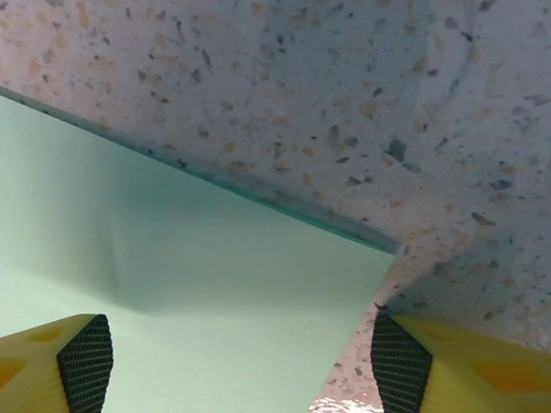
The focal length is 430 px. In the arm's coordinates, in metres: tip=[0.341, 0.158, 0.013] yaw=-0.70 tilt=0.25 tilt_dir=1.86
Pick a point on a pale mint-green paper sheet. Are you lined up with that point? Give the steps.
Pale mint-green paper sheet: pixel (235, 301)
Spot straight below the gripper: (246, 319)
Gap right in the picture ≈ -0.002 m
Gap up in the picture ≈ 0.004 m
Picture right, in the arm's axes = (cos(yaw), sin(yaw)) = (cos(-0.70), sin(-0.70)) = (0.765, -0.644)
Picture up, in the arm's axes = (-sin(yaw), cos(yaw)) = (0.644, 0.765)
Move = gap right × picture right + gap up × picture up = -0.002 × (0.765, -0.644) + 0.004 × (0.644, 0.765) = (0.001, 0.004) m
New position = tip + move = (0.341, 0.158) + (0.001, 0.004) = (0.342, 0.162) m
Length of the move = √(0.001² + 0.004²) = 0.004 m
Lined up (within 0.02 m)? 0.004 < 0.02, so yes
